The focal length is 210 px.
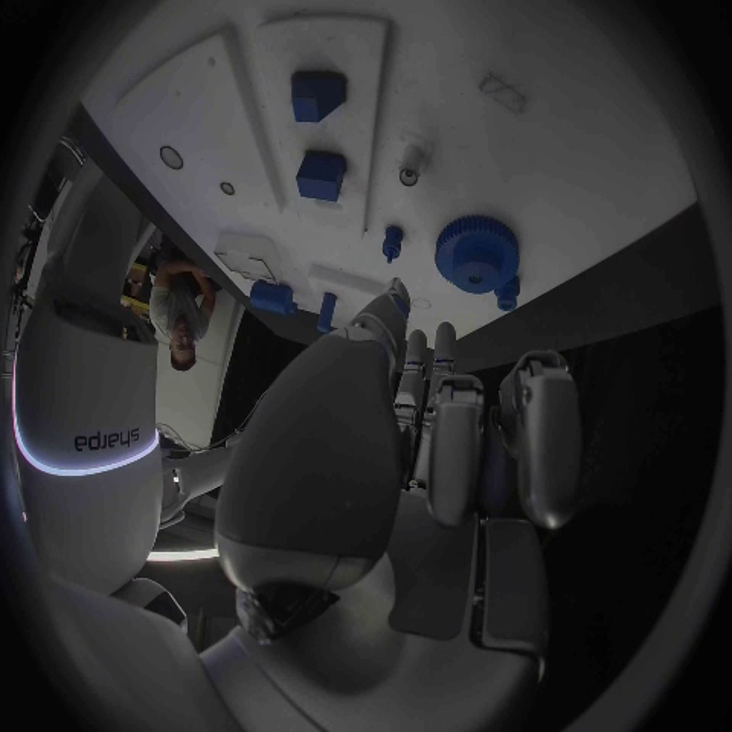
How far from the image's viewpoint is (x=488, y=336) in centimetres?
26.8

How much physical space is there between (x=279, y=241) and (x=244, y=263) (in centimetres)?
4.9

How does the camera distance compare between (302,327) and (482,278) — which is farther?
(302,327)

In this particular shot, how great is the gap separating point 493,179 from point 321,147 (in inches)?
3.65

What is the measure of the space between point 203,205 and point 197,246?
5.48 inches

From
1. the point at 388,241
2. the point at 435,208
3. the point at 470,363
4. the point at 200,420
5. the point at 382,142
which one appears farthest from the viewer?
the point at 200,420

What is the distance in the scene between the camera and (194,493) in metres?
0.400

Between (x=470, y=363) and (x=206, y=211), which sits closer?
(x=206, y=211)

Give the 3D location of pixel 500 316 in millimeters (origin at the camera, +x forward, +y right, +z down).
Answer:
(211, 151, -47)

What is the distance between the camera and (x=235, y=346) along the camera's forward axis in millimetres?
1447

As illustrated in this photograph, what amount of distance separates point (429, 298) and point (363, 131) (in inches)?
6.41

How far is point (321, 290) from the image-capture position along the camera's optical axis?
23.8cm

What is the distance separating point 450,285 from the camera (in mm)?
187

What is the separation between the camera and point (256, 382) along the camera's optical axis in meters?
1.487

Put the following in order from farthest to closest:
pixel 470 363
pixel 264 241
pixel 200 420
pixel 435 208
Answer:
1. pixel 200 420
2. pixel 470 363
3. pixel 264 241
4. pixel 435 208

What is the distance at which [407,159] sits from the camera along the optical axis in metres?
0.085

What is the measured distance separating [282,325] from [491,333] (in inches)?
19.75

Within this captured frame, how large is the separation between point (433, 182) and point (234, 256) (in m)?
0.203

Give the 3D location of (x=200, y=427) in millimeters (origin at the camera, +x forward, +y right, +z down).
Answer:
(1312, -1335, 385)

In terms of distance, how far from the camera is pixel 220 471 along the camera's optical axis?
0.502 meters

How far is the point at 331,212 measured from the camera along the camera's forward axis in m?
0.130

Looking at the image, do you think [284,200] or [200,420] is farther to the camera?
[200,420]

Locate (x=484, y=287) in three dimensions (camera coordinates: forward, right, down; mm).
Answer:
(140, 86, -48)
